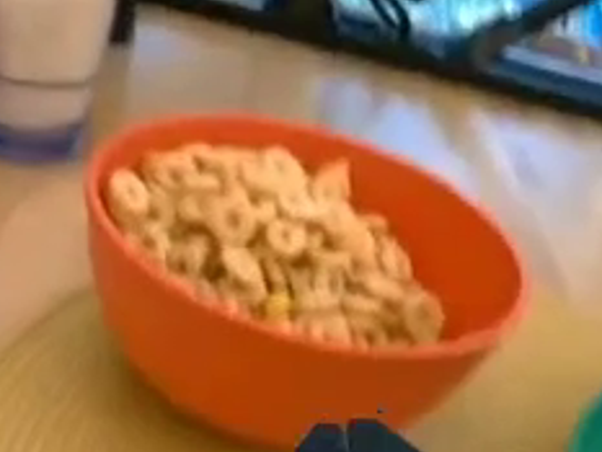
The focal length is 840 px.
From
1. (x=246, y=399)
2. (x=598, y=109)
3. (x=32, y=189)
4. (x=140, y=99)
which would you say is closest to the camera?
(x=246, y=399)

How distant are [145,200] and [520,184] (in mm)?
359

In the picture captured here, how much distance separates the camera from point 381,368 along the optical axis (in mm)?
243

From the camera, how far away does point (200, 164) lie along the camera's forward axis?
31.4 centimetres

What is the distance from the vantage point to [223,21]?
28.35 inches

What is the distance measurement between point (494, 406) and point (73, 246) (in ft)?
0.64

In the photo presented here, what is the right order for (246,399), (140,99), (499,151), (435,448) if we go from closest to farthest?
(246,399) < (435,448) < (140,99) < (499,151)

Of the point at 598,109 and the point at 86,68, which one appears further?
the point at 598,109

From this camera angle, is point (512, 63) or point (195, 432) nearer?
point (195, 432)

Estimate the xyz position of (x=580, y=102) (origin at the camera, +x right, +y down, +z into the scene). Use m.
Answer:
(0.243, -0.107, 0.758)

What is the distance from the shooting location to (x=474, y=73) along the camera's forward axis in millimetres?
749

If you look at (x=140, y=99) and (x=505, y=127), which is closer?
(x=140, y=99)

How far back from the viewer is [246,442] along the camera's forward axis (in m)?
0.29

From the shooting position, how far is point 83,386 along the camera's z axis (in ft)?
0.96

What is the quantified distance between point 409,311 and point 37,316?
0.14 meters

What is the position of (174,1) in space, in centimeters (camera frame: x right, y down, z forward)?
(-10.8, -18.9, 72.4)

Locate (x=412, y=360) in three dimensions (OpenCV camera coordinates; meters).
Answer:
(0.032, 0.040, 0.244)

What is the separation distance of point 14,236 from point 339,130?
27.4 cm

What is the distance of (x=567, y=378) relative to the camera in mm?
379

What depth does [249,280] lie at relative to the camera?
0.28 m

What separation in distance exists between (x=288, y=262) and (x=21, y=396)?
0.10 metres

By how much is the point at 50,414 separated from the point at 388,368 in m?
0.12

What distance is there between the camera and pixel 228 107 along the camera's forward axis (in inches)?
21.93
